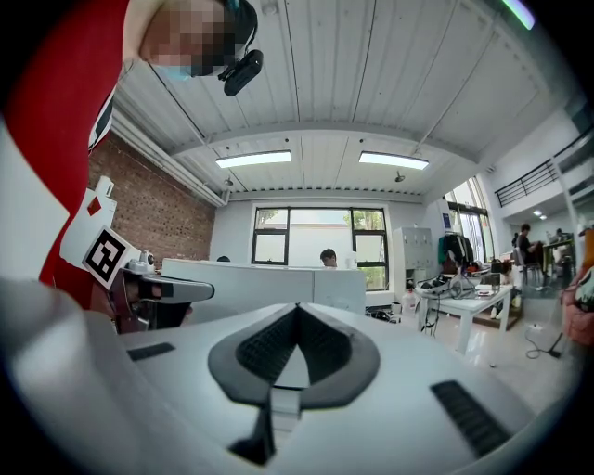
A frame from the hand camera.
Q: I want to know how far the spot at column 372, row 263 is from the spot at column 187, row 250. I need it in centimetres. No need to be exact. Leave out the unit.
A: 425
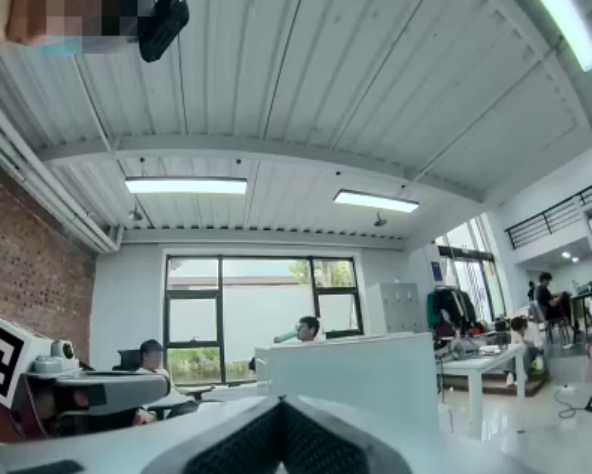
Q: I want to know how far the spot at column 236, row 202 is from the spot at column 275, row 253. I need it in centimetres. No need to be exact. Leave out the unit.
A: 125
